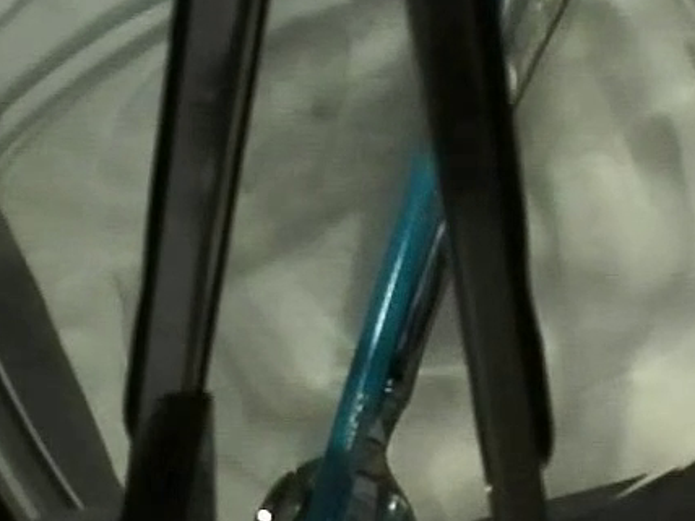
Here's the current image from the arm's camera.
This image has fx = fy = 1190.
### Say which is more distant from the camera: the silver spoon at pixel (392, 520) or the point at (189, 338).
(A) the silver spoon at pixel (392, 520)
(B) the point at (189, 338)
(A) the silver spoon at pixel (392, 520)

### What's the camera's distance to the point at (539, 450)?
(A) 276 mm
(B) 179 mm
(B) 179 mm

### Tell me the distance from the viewpoint to the blue pencil at pixel (374, 359).
(A) 397 mm
(B) 235 mm
(B) 235 mm

### Is the point at (551, 221) more remote from the camera than the point at (146, 296)?
(A) Yes
(B) No
(A) Yes

### From the camera, how far is the point at (111, 429)?
(A) 442 mm
(B) 300 mm
(C) 203 mm
(D) 137 mm
(B) 300 mm

